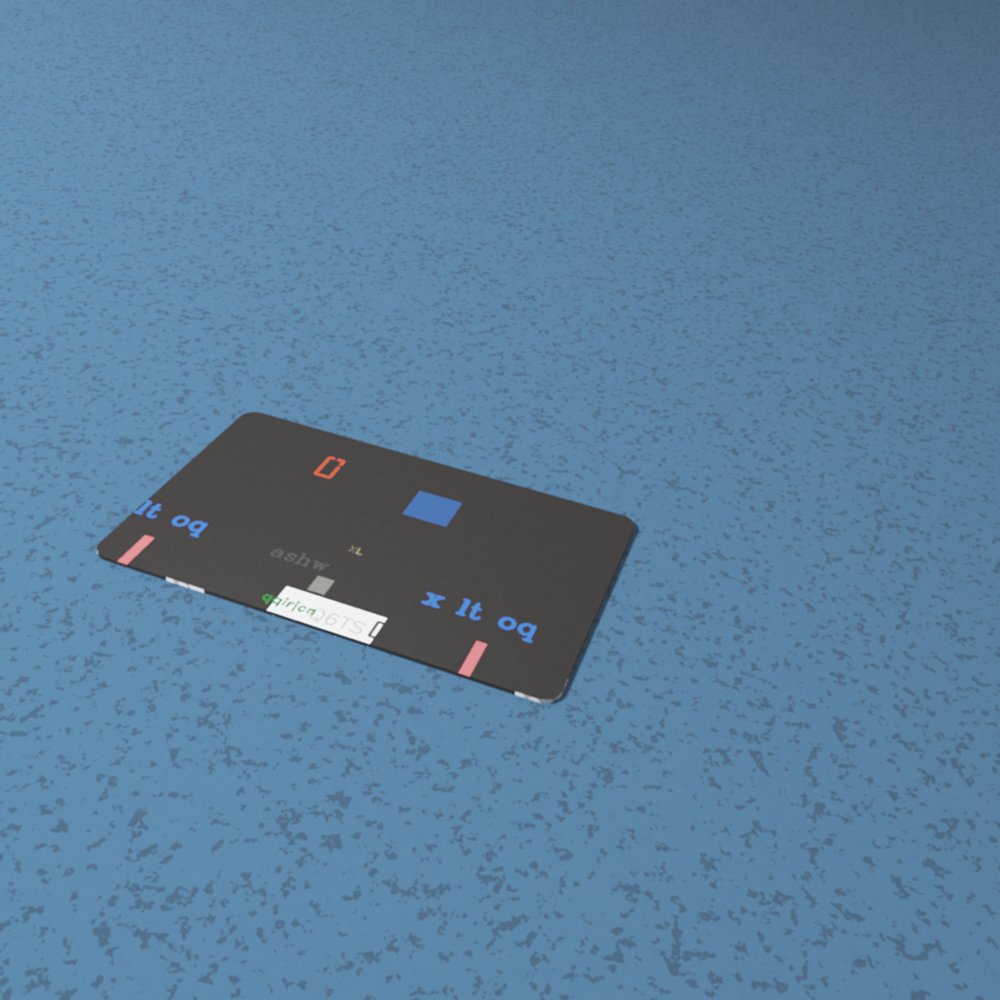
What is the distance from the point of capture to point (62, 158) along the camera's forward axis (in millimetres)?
343

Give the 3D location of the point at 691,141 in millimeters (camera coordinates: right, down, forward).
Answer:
(72, -135, 417)

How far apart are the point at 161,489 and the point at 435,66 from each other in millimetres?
318

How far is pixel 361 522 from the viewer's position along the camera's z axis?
20.7 cm

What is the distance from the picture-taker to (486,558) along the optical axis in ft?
0.66

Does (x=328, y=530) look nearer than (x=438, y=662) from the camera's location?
No

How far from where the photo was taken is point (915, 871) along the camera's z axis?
15.5 cm

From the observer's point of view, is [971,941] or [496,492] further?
[496,492]

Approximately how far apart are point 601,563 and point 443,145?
231 mm

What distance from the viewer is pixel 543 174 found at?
0.37 metres

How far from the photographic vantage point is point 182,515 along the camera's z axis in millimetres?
203

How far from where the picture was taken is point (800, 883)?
152mm

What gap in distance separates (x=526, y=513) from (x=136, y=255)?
14.5 cm

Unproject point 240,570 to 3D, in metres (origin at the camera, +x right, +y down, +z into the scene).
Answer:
(-0.045, 0.012, 0.192)

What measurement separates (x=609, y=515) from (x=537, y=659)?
44 millimetres

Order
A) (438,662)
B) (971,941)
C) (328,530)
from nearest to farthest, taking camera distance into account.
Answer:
(971,941) < (438,662) < (328,530)

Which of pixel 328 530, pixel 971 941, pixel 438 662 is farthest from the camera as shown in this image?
pixel 328 530

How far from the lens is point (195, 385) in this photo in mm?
242

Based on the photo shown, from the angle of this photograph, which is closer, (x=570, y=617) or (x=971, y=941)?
(x=971, y=941)

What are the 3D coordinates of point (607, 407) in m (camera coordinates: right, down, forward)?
(0.024, -0.021, 0.251)

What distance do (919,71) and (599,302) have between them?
0.34m

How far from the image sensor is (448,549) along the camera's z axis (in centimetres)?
20.3

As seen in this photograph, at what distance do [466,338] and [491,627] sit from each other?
0.345ft
